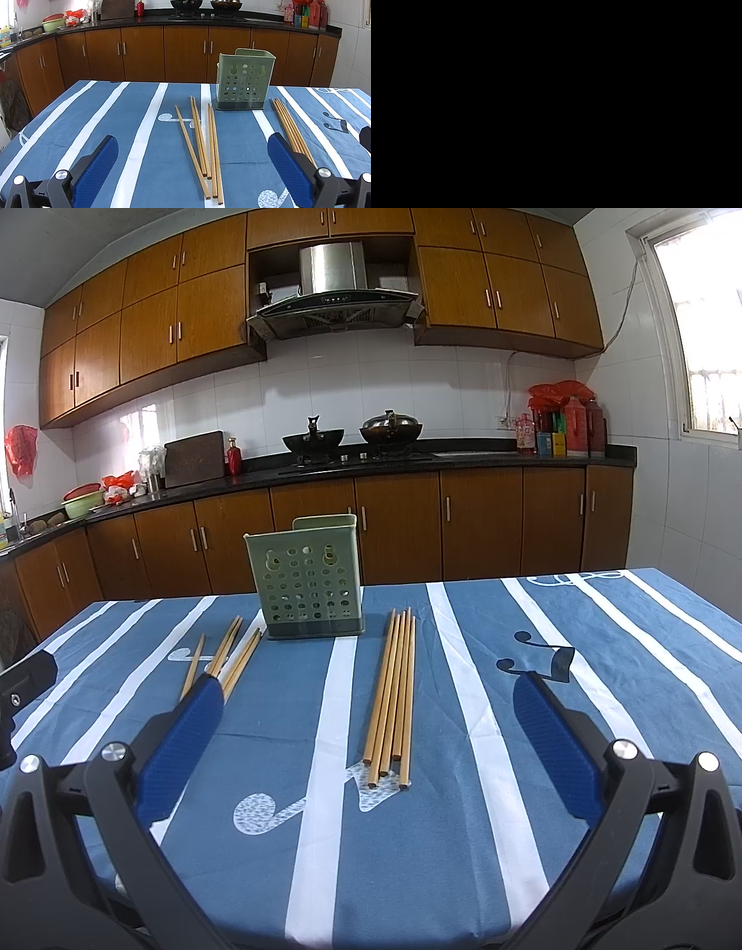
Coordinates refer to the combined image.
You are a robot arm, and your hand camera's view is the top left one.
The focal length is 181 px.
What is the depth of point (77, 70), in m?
1.516
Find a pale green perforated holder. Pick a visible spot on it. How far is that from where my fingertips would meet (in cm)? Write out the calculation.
Where the fingertips would meet: pixel (192, 131), depth ≈ 13.1 cm
Pale green perforated holder: pixel (242, 81), depth ≈ 40.5 cm
Forward = object depth - fingertip depth = 40.5 - 13.1 = 27.4 cm
Right of the fingertips ≈ 11.4 cm
Down from the fingertips ≈ -4.1 cm
Straight-line distance = √(forward² + right² + down²) = √(27.4² + 11.4² + (-4.1)²) = 30.0 cm
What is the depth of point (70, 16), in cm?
164.4
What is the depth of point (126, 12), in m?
1.786
